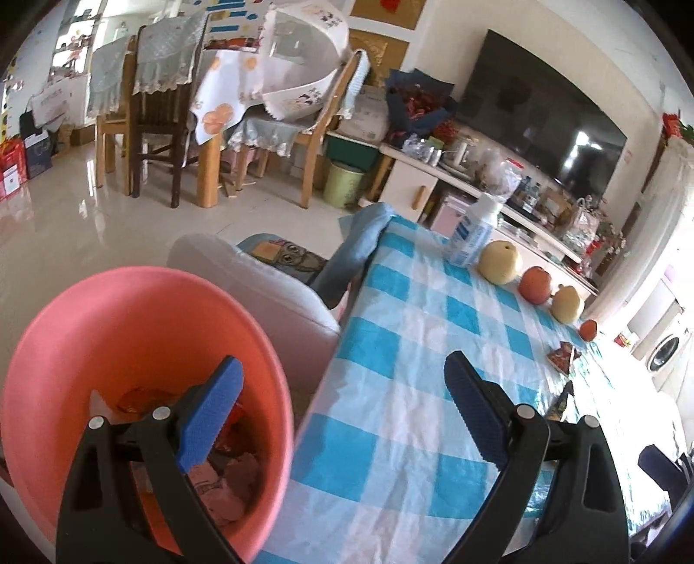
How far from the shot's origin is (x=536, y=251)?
50.27 inches

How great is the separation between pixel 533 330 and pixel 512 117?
1.464 meters

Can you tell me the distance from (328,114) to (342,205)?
56.5 centimetres

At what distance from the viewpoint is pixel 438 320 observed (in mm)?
303

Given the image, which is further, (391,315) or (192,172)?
(192,172)

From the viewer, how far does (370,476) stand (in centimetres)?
15.0

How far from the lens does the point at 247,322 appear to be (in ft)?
0.517

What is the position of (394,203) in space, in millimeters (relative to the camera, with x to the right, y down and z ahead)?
(278, -435, 1387)

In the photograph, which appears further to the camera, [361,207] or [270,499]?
[361,207]

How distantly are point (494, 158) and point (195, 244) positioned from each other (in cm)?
142.4

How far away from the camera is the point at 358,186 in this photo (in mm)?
1464

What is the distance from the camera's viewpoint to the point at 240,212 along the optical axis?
121.0cm

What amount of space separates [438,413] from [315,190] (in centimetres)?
158.7

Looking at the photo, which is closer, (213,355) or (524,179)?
(213,355)

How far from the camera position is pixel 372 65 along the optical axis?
3.911 ft

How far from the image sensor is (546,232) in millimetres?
1235

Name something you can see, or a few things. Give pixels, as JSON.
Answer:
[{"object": "pink bin", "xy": [87, 330]}]

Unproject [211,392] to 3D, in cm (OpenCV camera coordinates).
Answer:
(-4.5, 3.8, 7.8)
